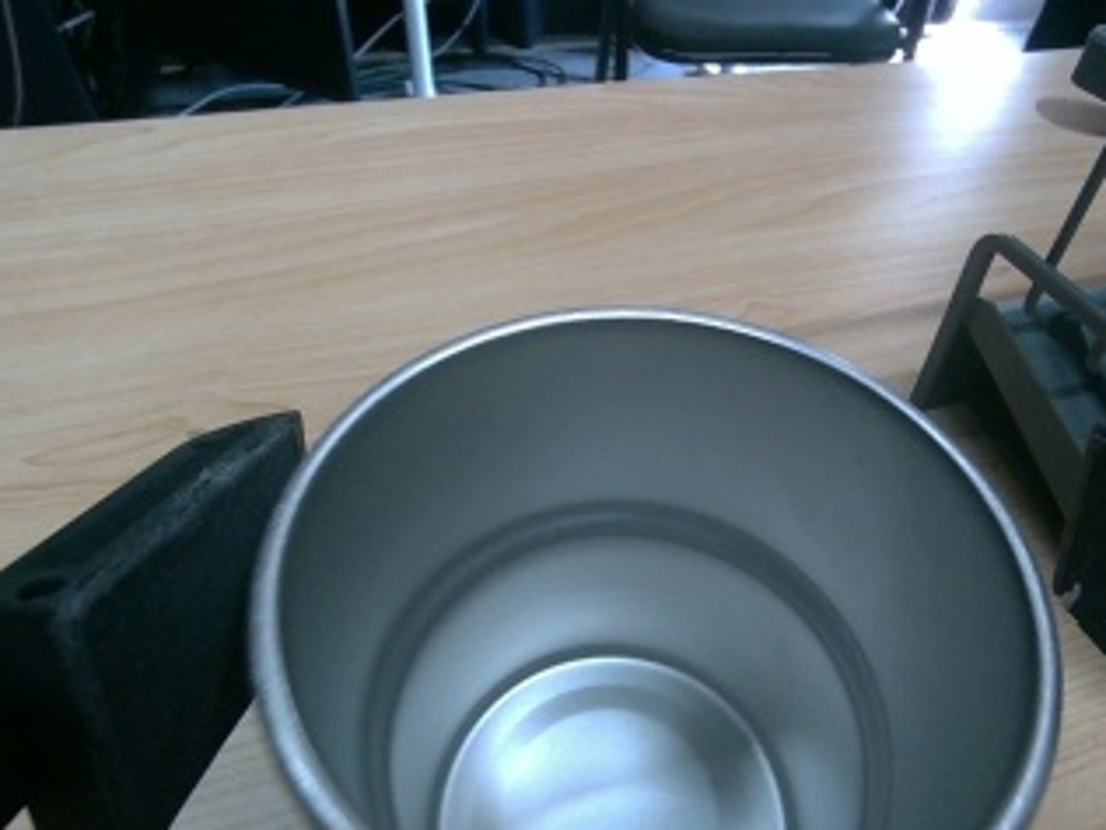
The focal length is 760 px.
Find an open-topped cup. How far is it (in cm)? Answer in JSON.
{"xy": [645, 632], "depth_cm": 12.9}
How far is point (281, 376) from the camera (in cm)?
21.3
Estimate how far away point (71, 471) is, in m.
0.186
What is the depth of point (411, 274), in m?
0.250
